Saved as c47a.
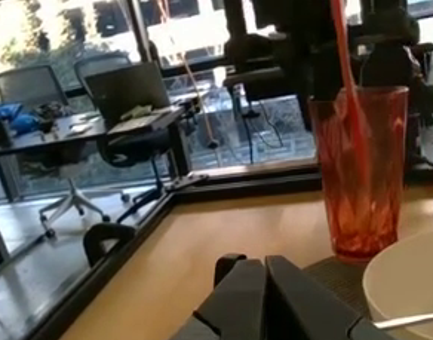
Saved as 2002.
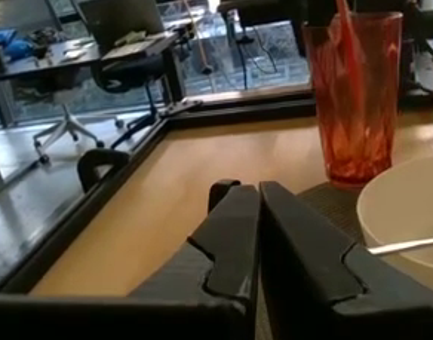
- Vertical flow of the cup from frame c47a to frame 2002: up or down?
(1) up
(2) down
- 1
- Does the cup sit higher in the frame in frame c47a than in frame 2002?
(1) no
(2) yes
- 1
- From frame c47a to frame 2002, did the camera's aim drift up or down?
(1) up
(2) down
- 2
